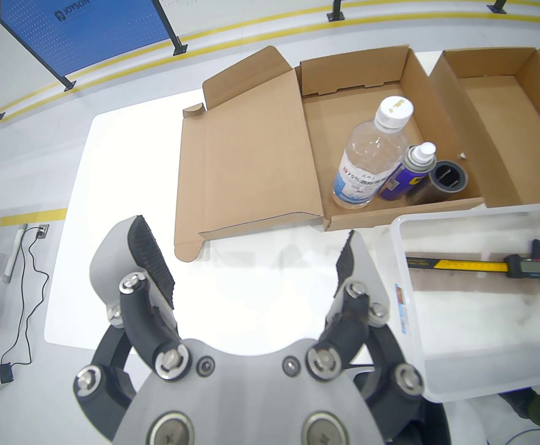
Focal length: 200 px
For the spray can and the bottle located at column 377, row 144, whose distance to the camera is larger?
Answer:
My answer is the spray can.
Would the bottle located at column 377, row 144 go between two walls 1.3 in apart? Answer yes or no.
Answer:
No
